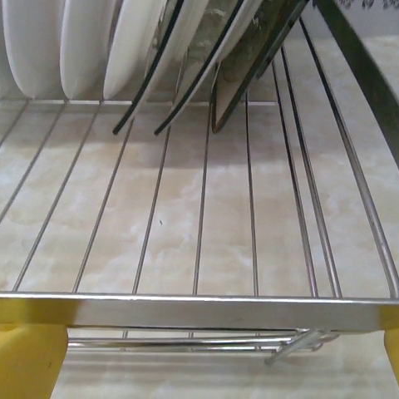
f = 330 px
Operator: Is the white plates near (84, 46) right of the gripper or left of it?
Robot: Left.
Operator: Would the gripper still be short of the white plates near (84, 46) after advancing 0.1 m in the direction it points?
Robot: Yes.
Operator: Which way, up or down in the wrist camera picture, should the jaws move so they point straight at the white plates near (84, 46)?
Robot: Up.
